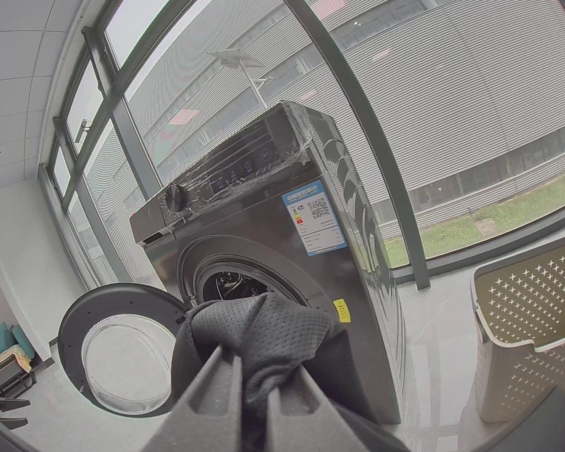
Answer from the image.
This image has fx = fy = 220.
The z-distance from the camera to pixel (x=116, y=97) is 51.4 in.
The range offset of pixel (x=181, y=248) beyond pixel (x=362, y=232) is 4.0 in.
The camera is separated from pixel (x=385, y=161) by 32.4 in.
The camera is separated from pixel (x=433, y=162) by 34.2 in.
